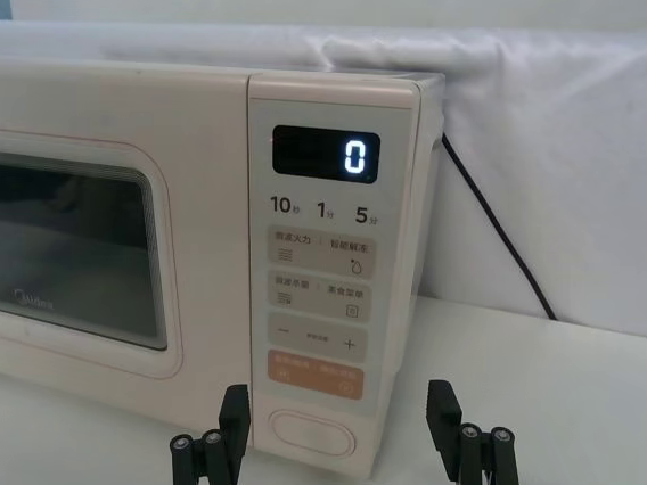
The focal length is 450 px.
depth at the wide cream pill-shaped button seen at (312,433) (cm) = 28.2
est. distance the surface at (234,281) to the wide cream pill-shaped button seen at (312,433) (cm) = 11.0
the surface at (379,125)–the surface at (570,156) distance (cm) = 32.4
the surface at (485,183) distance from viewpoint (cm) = 48.3
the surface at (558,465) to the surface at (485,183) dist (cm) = 27.5
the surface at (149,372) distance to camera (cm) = 30.9
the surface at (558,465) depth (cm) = 32.6
